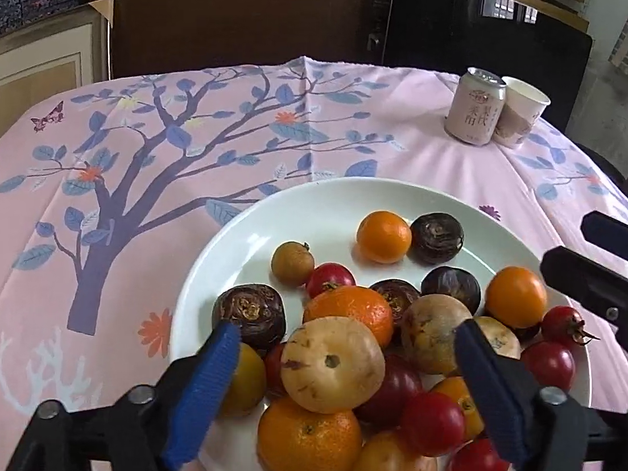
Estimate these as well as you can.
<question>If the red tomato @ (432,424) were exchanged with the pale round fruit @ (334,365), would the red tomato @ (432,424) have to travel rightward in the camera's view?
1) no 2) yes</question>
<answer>1</answer>
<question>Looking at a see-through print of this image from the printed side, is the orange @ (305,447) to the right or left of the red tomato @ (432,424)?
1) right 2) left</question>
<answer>2</answer>
